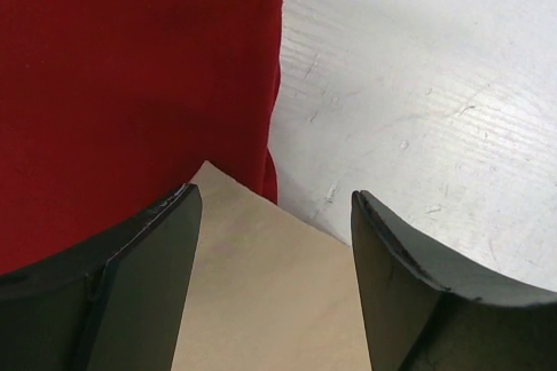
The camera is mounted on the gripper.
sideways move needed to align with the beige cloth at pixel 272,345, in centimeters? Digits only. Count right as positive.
-0.4
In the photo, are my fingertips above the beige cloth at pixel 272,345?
yes
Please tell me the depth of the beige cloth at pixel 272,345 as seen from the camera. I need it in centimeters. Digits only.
24.6
